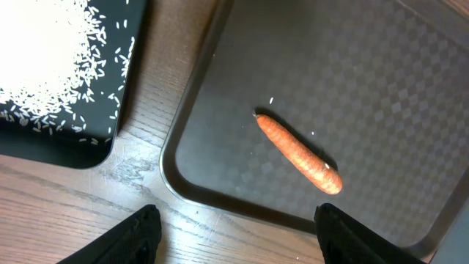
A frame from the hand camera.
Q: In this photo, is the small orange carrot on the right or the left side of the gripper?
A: Right.
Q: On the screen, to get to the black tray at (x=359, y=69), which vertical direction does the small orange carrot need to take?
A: Up.
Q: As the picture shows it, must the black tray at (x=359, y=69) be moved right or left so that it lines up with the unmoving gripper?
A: Left.
